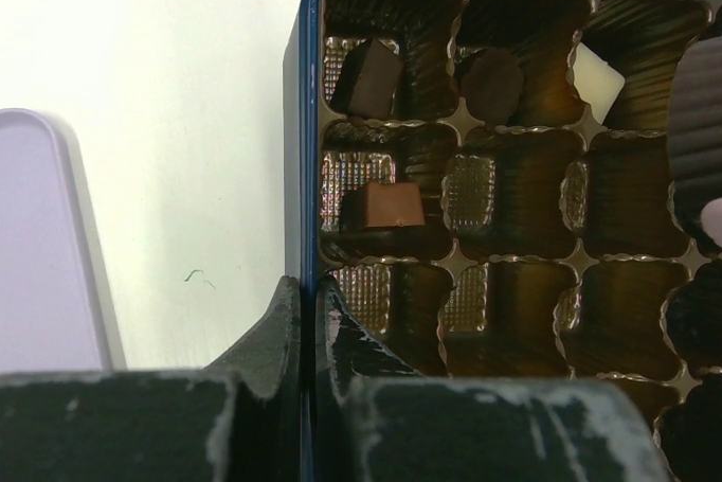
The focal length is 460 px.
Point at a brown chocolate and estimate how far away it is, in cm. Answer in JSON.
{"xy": [489, 73], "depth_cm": 18.0}
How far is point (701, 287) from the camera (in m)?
0.180
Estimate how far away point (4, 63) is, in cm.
30.1
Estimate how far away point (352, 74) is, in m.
0.183
